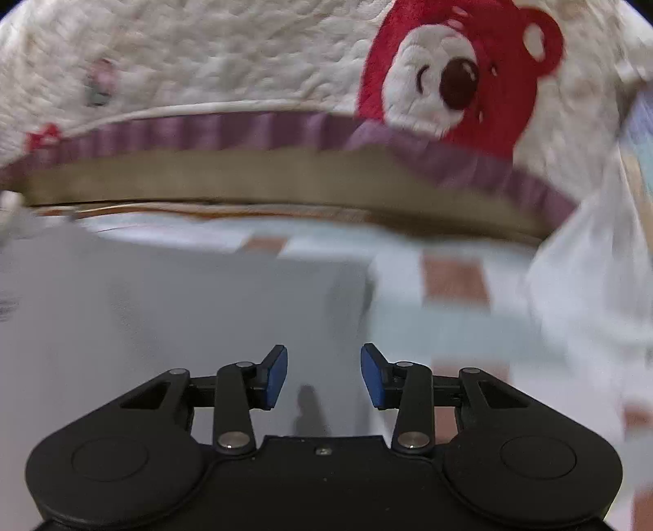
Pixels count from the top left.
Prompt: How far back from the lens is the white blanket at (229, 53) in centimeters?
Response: 24.5

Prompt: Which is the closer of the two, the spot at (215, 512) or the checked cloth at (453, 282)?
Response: spot at (215, 512)

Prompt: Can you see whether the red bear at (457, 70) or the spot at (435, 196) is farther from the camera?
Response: spot at (435, 196)

